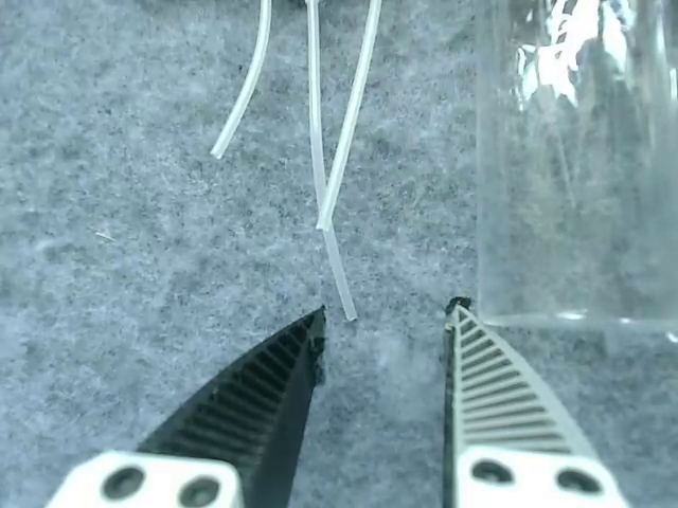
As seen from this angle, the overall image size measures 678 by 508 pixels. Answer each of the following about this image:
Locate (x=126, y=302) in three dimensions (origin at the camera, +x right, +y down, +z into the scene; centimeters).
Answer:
(-6.2, 1.4, 14.0)

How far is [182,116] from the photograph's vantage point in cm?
14.2

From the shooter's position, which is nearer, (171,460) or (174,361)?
(171,460)

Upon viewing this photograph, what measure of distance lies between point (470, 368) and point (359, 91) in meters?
0.083

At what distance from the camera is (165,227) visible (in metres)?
0.141

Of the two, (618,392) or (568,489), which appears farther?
(618,392)

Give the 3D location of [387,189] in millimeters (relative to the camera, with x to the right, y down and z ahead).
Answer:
(14, -18, 135)

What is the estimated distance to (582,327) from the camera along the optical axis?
5.04 inches

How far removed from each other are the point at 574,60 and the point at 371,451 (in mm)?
121

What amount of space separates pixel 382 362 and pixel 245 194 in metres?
0.062

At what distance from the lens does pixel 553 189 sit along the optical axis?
0.131m

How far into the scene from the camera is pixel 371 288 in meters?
0.134

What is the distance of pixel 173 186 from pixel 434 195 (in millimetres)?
76

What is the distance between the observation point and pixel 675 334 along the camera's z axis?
0.126 meters

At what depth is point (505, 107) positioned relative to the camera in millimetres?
134

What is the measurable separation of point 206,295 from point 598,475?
0.104 metres

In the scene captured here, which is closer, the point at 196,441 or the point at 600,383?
the point at 196,441

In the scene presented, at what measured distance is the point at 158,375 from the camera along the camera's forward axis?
0.138 meters

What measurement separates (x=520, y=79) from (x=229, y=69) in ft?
0.274

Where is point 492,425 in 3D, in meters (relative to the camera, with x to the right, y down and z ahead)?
(0.027, 0.031, 0.085)

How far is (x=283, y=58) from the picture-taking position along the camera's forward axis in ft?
0.460
